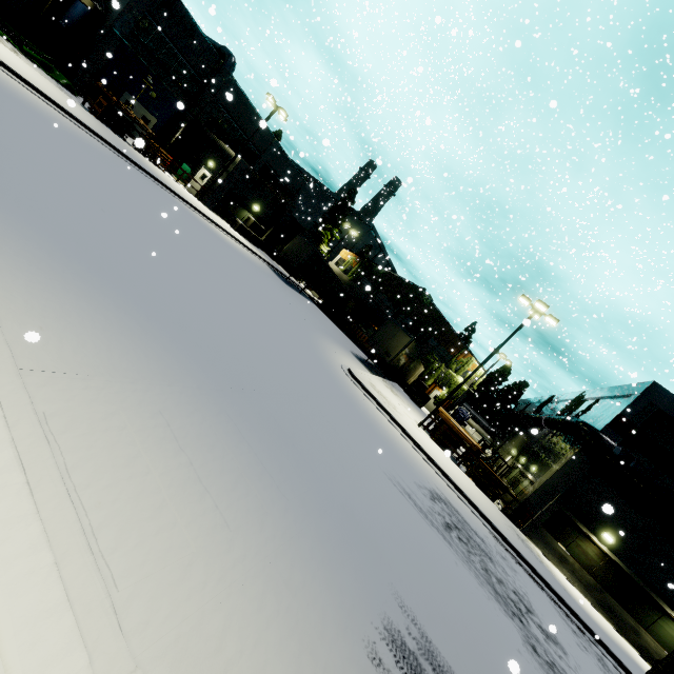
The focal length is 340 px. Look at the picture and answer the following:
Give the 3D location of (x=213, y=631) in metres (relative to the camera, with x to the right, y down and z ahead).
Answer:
(-1.07, 2.56, 2.93)

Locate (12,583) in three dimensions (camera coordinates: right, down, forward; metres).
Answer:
(-1.93, 1.47, 2.00)

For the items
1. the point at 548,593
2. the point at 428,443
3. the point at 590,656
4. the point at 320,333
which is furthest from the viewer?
the point at 320,333

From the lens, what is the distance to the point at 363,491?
7.67 m

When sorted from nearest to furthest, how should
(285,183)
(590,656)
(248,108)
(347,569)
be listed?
1. (347,569)
2. (590,656)
3. (248,108)
4. (285,183)

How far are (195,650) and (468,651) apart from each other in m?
5.29

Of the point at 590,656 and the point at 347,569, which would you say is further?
the point at 590,656

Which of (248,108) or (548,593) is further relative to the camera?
(248,108)

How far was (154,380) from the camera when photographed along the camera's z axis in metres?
5.09

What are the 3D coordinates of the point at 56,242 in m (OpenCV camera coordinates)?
(-5.09, -1.71, 6.11)

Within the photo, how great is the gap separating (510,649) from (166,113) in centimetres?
3876

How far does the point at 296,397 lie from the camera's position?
30.2ft

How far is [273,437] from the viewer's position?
646 centimetres

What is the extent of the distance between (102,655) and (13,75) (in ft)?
68.6

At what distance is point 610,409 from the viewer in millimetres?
21016

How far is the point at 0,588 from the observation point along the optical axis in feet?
6.42

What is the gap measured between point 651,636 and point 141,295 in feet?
88.5

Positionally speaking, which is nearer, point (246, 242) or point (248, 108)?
point (246, 242)

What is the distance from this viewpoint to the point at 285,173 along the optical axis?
137 feet

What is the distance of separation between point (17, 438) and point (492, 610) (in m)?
9.74

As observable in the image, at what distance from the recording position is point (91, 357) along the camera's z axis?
4453 mm

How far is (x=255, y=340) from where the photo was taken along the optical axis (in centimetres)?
1044

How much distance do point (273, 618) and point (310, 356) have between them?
1132cm
